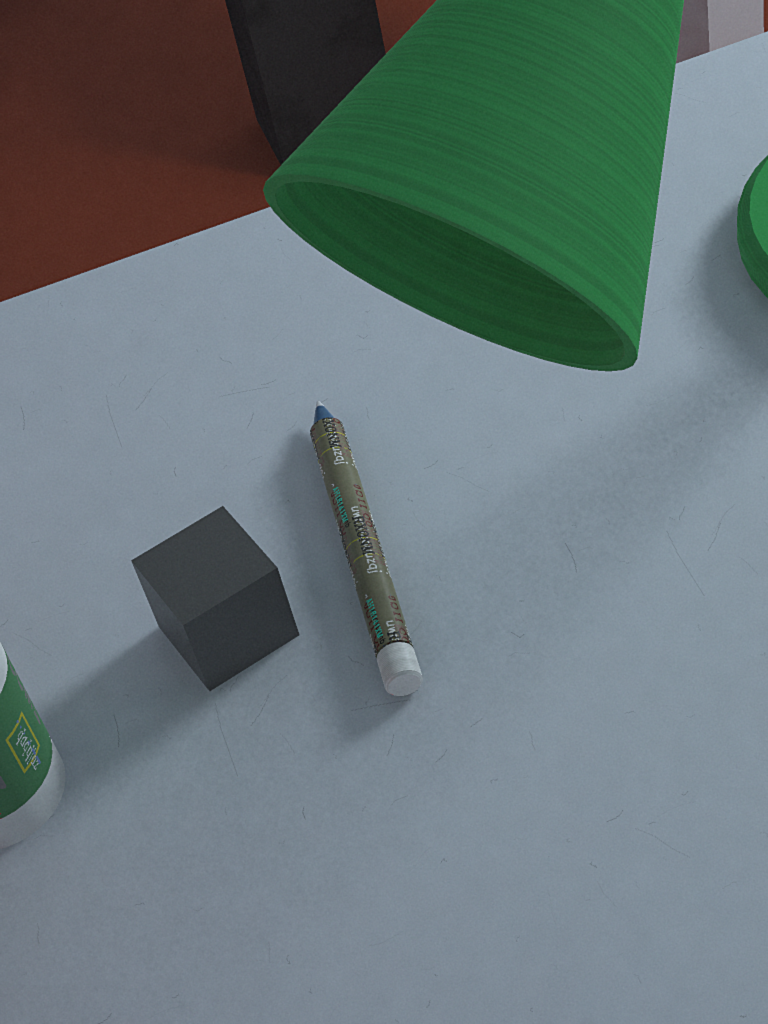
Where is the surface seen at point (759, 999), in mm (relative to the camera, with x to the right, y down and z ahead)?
(106, 137, 514)

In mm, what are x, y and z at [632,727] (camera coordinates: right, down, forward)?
(79, 69, 581)

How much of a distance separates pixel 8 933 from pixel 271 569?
0.142 metres

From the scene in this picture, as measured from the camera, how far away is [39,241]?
92.19 inches

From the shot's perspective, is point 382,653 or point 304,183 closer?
point 304,183

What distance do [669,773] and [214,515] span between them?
0.176 m

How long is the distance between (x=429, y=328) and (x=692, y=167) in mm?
137

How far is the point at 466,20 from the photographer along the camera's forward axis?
1.309 feet

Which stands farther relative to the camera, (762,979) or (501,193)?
(762,979)

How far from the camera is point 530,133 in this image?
38.4 centimetres

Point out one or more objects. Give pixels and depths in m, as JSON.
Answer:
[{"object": "marker", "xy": [365, 556], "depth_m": 0.630}]

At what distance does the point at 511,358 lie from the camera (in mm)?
702

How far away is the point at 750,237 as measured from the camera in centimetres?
70.1

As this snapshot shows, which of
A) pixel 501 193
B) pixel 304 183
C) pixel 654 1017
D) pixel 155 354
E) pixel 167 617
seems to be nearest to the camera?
pixel 501 193

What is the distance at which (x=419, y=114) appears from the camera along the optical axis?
15.22 inches

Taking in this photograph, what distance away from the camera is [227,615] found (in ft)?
1.974

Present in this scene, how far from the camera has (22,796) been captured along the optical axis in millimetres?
580

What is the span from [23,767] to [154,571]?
3.11 inches
